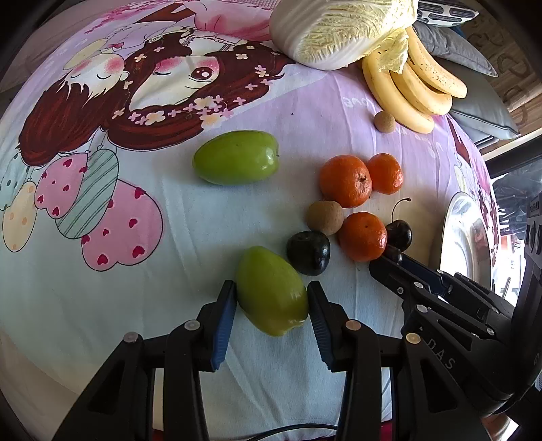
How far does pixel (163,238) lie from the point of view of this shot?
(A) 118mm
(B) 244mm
A

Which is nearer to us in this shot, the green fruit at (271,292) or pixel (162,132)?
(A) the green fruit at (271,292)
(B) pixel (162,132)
A

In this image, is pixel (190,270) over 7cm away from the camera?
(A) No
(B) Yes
B

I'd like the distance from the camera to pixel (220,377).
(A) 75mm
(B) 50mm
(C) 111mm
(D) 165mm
C

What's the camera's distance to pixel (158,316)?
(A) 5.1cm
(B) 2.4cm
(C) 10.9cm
C

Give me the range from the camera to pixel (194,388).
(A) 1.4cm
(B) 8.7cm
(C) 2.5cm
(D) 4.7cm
D

